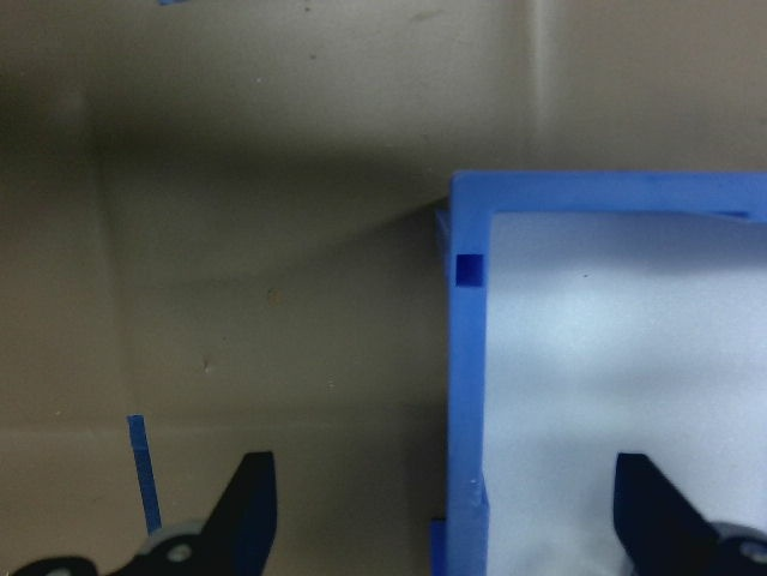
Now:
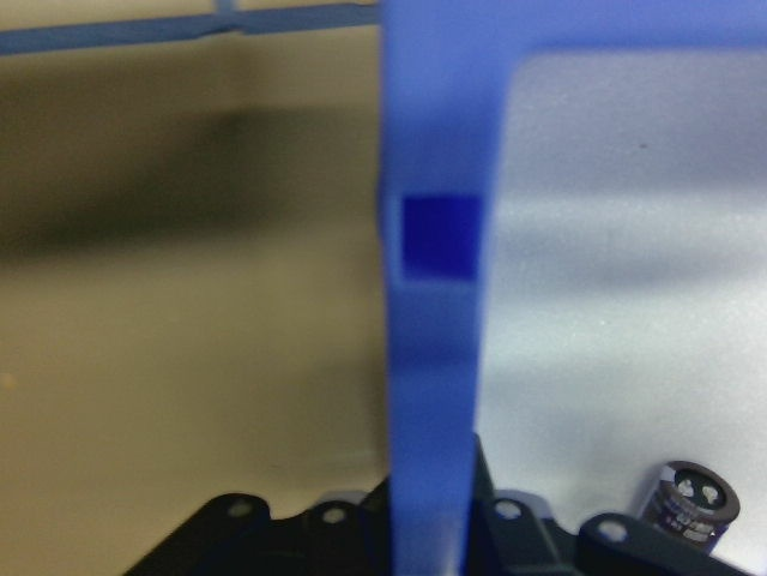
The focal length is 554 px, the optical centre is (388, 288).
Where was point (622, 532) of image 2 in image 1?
on the gripper
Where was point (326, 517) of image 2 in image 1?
on the gripper
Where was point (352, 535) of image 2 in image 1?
on the gripper
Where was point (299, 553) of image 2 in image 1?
on the gripper
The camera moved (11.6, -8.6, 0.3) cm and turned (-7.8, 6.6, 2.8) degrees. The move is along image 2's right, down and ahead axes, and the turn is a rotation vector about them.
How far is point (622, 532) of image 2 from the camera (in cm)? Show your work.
Same point in image 1: it moves with the camera, so can't triangulate
Depth: about 10.3 cm
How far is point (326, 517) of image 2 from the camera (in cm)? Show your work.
Same point in image 1: it moves with the camera, so can't triangulate
Depth: about 11.1 cm
